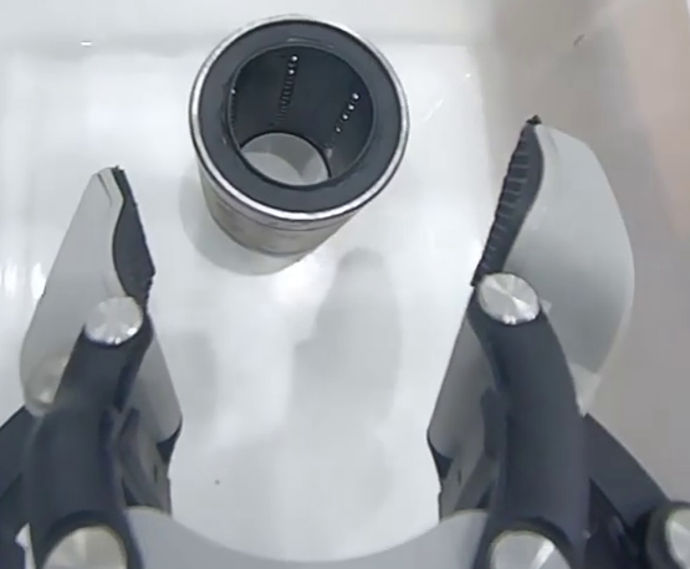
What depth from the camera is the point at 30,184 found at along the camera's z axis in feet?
0.617

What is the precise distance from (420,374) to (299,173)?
0.257ft

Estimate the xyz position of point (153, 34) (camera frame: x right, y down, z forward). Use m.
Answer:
(-0.068, -0.087, 0.193)

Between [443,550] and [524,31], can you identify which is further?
[524,31]

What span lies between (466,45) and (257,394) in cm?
14.3

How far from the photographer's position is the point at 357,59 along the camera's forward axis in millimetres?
135

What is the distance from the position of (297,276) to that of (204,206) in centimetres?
3.9

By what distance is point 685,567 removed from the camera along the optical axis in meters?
0.072

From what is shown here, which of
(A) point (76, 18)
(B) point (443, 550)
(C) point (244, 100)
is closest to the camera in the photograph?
(B) point (443, 550)

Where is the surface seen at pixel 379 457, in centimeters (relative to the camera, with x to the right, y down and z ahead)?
(1.0, 5.4, 20.4)

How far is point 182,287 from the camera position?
0.640ft

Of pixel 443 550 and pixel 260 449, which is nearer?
pixel 443 550

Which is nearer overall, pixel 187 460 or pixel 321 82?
pixel 321 82

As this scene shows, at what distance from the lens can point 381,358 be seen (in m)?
0.205

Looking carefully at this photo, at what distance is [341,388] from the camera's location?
0.203 metres

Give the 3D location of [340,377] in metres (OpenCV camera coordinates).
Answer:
(-0.003, 0.029, 0.203)

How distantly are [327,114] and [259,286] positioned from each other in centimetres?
6.5

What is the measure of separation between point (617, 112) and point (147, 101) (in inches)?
5.86

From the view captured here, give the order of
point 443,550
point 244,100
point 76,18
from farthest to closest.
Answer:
point 76,18 → point 244,100 → point 443,550

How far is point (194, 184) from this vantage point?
7.76 inches

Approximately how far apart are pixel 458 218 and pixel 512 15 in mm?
73

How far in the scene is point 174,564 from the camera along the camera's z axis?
0.064 metres

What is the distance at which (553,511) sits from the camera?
69 mm
